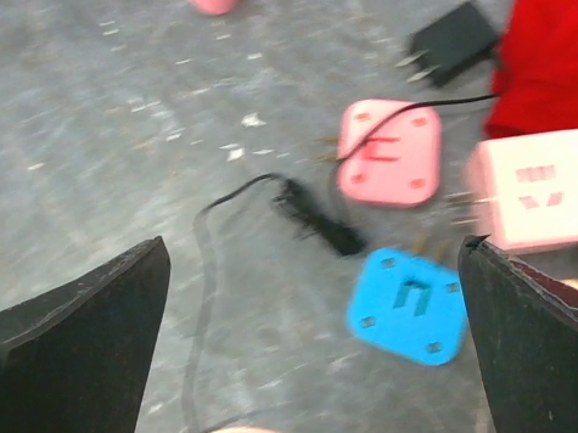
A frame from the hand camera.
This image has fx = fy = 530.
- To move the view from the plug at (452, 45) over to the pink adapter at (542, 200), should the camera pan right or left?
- right
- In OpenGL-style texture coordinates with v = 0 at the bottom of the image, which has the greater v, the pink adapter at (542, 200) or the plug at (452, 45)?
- the plug
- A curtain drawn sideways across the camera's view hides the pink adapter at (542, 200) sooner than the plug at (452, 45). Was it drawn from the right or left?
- right
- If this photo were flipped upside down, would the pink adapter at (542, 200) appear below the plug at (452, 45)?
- no
